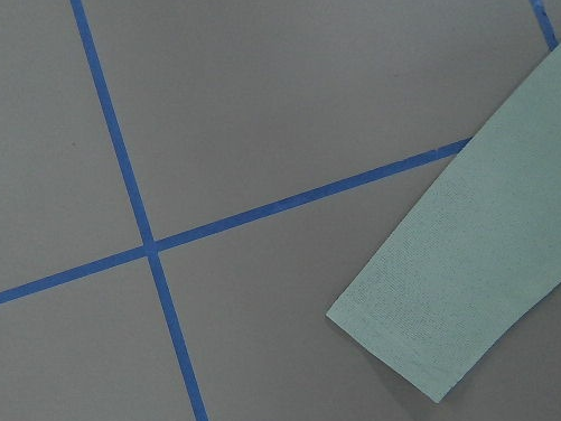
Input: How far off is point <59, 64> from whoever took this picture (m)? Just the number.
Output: 0.483
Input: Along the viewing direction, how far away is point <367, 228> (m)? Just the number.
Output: 0.461
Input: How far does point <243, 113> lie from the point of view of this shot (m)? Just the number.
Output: 0.476
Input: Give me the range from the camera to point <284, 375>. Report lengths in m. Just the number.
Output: 0.442
